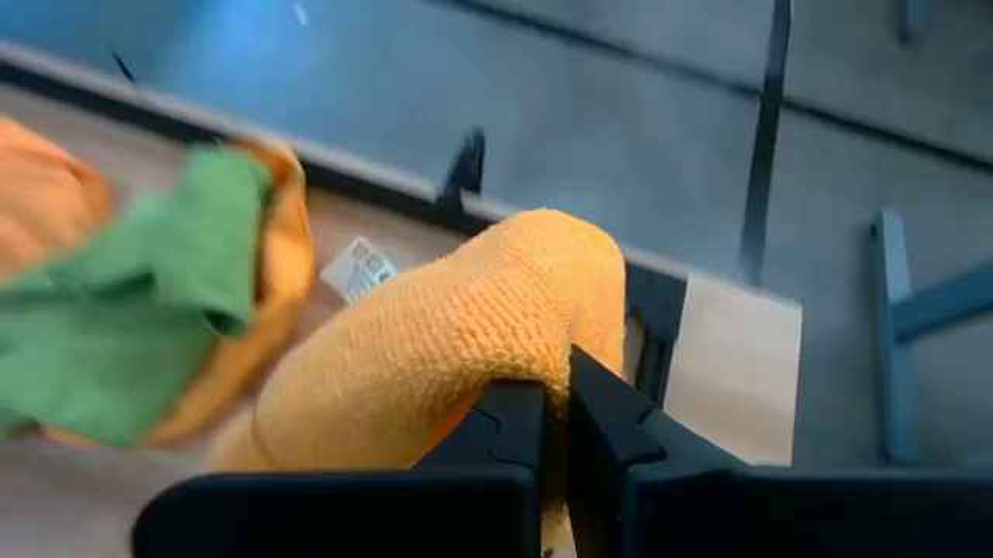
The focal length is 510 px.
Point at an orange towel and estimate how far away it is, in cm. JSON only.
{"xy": [477, 318], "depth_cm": 9.3}
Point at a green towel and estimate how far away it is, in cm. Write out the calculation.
Location: (115, 315)
Endpoints: (92, 240), (191, 377)
Size in the image = √((191 − 92)² + (377 − 240)²) = 169 px
Physical size ≈ 11.9 cm
Depth = focal length × physical size / size in the image = 510 × 11.9 / 169 = 35.9 cm
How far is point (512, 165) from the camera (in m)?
1.555
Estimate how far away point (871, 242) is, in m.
1.587
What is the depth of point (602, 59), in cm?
177.9
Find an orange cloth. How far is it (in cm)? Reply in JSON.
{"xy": [56, 206], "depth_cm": 38.4}
